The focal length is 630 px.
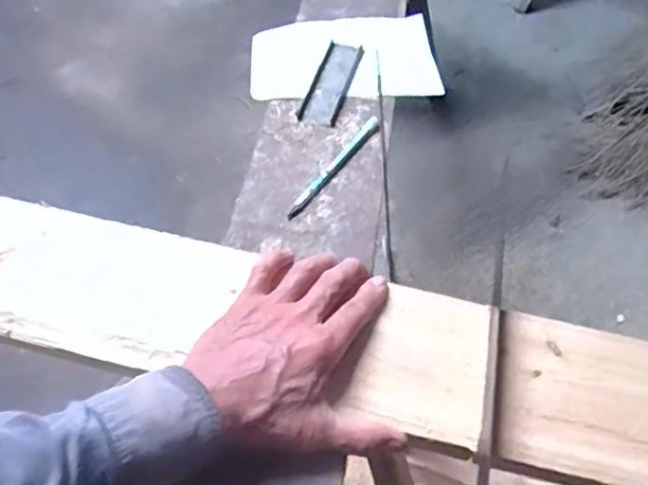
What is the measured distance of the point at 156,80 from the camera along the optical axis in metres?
1.517

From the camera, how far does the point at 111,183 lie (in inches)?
50.62

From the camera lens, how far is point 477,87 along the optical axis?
54.59 inches

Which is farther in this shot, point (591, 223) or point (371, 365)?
point (591, 223)

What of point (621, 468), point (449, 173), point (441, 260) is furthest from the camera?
point (449, 173)

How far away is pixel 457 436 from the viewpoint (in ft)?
1.376

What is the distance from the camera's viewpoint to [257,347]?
411mm

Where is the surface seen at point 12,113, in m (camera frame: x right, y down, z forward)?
(-0.712, -0.296, 1.438)

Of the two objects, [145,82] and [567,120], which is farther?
[145,82]

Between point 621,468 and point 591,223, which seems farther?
point 591,223

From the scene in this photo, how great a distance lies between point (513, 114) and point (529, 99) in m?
0.078

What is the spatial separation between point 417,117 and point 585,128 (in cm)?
35.5

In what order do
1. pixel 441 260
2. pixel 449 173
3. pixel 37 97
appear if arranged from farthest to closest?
pixel 37 97 → pixel 449 173 → pixel 441 260

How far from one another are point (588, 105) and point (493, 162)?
29.1 centimetres

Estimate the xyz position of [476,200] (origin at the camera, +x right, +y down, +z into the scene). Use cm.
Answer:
(29.5, -8.2, 121.9)

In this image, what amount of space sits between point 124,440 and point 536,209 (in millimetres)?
1022

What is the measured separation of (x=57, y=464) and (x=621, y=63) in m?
1.400

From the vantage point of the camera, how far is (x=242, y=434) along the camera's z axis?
385 millimetres

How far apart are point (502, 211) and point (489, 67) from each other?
440mm

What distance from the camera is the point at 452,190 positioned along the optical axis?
1.223 m

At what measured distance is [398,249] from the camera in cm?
112.9

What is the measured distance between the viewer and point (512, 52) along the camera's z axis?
1596 mm

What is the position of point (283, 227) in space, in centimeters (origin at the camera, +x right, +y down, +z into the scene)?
(-3.6, -1.3, 55.5)
